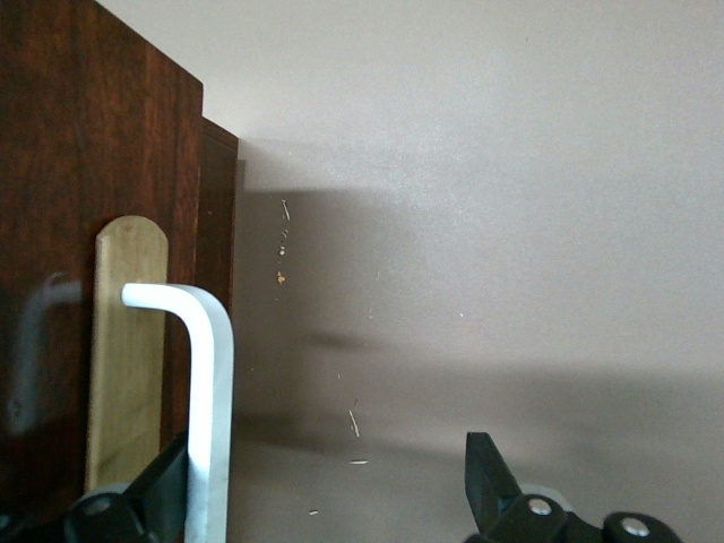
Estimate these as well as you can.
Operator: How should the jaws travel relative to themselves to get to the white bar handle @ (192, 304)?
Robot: 0.043 meters to the left, then 0.056 meters up, then 0.024 meters back
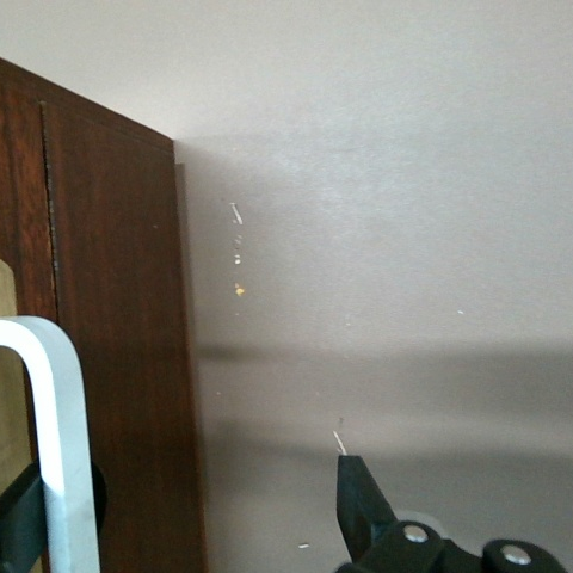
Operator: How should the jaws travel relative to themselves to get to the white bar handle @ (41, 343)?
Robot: 0.043 meters to the left, then 0.051 meters up, then 0.030 meters back
